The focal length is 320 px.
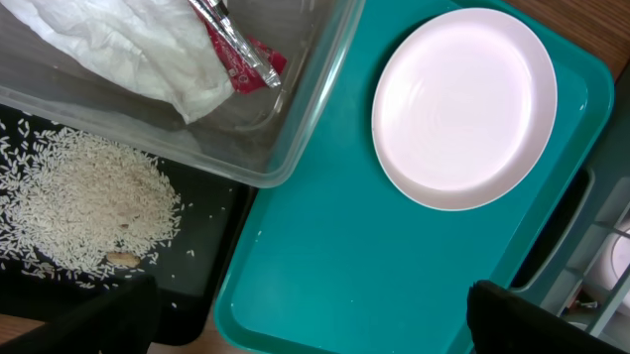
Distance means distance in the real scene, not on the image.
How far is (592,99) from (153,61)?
1.389ft

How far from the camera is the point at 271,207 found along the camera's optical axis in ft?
1.05

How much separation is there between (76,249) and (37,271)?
0.04m

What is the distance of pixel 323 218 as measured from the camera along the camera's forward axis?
0.33 metres

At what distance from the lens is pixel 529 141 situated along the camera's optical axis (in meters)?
0.33

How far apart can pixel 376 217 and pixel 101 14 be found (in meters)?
0.29

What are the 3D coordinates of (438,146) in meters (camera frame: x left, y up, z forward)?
(-0.124, 0.031, 0.323)

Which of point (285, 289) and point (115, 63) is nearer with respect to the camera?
point (115, 63)

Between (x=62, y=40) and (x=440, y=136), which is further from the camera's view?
(x=440, y=136)

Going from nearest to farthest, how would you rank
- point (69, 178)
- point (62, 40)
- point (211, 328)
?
point (62, 40), point (69, 178), point (211, 328)

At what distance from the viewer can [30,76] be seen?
0.821ft

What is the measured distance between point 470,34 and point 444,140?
99mm

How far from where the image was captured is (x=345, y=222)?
0.33 m

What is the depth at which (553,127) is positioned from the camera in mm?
340

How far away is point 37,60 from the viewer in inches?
10.15

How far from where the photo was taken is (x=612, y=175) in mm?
319

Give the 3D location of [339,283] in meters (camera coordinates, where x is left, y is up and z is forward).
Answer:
(-0.027, -0.116, 0.351)
